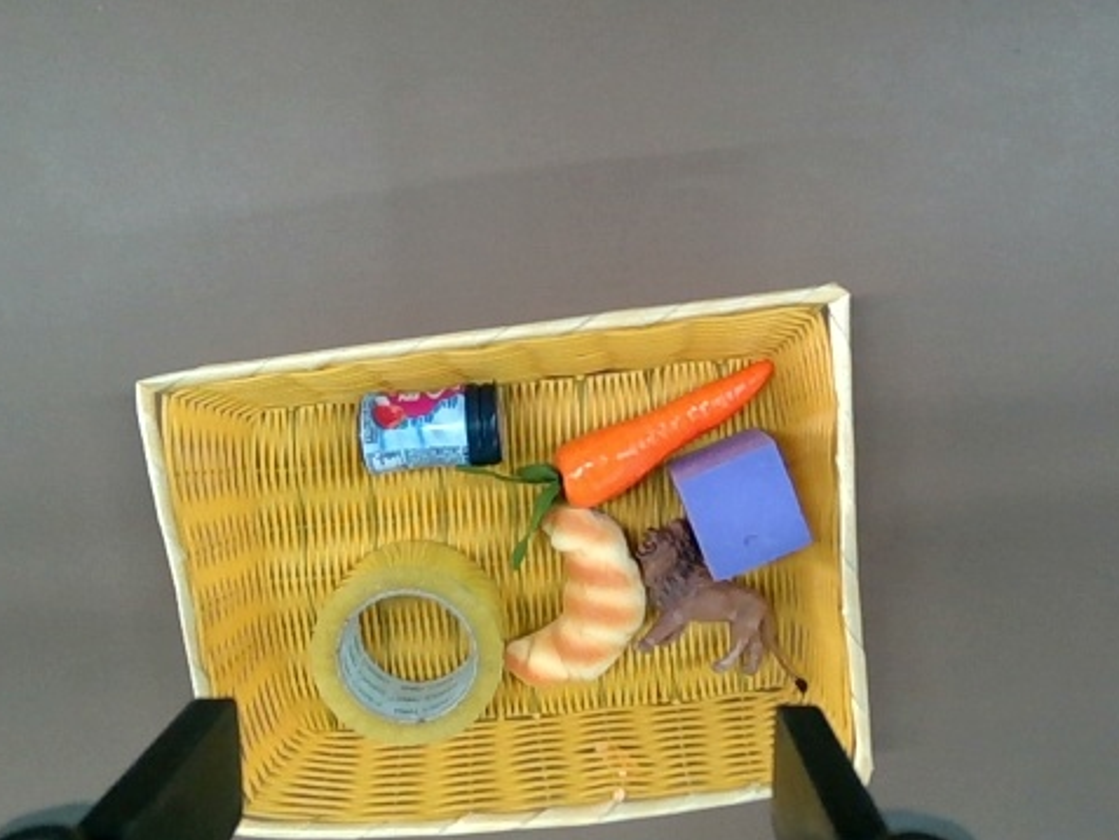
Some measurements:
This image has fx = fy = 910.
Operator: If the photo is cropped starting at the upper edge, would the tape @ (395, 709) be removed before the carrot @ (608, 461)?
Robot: no
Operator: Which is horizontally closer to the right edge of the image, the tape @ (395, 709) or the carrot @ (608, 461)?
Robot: the carrot
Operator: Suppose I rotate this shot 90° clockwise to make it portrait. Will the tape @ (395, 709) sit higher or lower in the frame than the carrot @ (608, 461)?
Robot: higher
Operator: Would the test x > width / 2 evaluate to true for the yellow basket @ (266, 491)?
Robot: no
